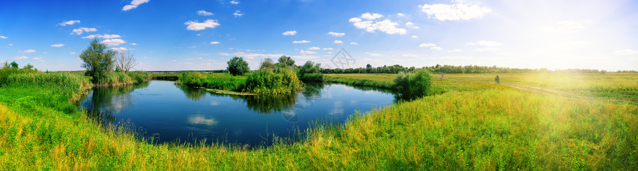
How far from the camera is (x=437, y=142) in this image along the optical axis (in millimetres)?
5852

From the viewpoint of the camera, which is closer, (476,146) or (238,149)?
(476,146)

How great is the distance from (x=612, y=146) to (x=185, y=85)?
45.4 meters

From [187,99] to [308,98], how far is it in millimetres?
11467

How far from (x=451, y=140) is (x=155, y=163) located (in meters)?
7.21

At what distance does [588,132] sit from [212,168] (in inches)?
384

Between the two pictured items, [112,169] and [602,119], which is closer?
[112,169]

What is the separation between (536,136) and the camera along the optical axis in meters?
6.22

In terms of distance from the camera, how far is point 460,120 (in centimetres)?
833

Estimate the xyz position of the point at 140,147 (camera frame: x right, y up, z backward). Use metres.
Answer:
(-5.18, -1.79, -6.77)

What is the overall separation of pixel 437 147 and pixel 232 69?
70995mm

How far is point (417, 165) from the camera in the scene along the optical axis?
15.6 ft

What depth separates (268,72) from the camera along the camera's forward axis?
27.3 meters

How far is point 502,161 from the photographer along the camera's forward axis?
15.5ft

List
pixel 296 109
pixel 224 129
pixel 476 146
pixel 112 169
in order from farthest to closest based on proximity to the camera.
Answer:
pixel 296 109 → pixel 224 129 → pixel 476 146 → pixel 112 169

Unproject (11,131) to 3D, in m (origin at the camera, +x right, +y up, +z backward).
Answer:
(-7.71, -1.14, -5.84)

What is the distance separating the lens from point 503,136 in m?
6.62

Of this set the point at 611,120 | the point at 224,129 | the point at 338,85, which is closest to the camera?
the point at 611,120

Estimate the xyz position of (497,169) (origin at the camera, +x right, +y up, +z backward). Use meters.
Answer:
(3.60, -1.69, -4.71)

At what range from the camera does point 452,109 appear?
10.4m

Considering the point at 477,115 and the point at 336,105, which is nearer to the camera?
the point at 477,115

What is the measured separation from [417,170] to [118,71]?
192ft

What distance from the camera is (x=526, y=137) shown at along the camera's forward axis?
19.8 ft
